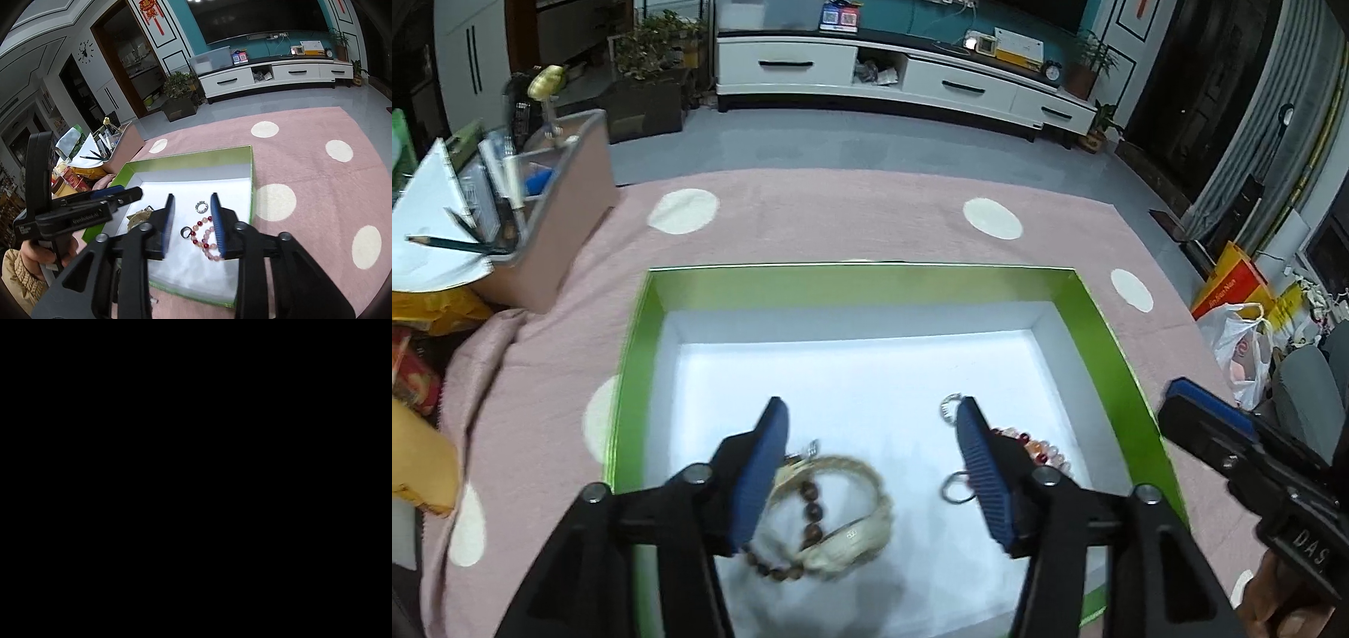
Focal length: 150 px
Pick the farther one: point (301,103) or point (214,248). Use a full sentence.
Answer:
Between point (301,103) and point (214,248), the one lying at greater depth is point (301,103).
When you look at this photo, can you tell me which of the two, point (155,125) or the white floor seen at (179,196), is positioned farther away from the camera that took it? Use a full sentence.
Answer:
Depth comparison of point (155,125) and the white floor seen at (179,196): the farther is point (155,125).
how far is point (256,39) from point (155,64) in real life
No need to be exact. Tell me briefly.
Answer:
The Euclidean distance from point (155,64) to point (256,39) measures 293 cm.
Which is farther away in this picture, point (221,46) or point (155,64)? Use a full sentence.
Answer:
Out of point (221,46) and point (155,64), the one further from the camera is point (155,64).
What depth would a depth sensor at the camera report for point (256,39)? No need to be exact. Tell me briefly.
Answer:
The z-distance from the camera to point (256,39) is 126 cm.
Could you tell me how far apart point (214,248) and the white floor seen at (179,196) really are? No need to be exact. Use a full sentence.
Answer:
The Euclidean distance from point (214,248) to the white floor seen at (179,196) measures 13 cm.
is point (258,109) further away than 90 cm from cam
Return a boolean.
Answer:
True
Between point (155,125) and point (258,109), what's the distance? No need to be exact. Tell me briefly.
Answer:
From point (155,125) to point (258,109) it is 131 cm.
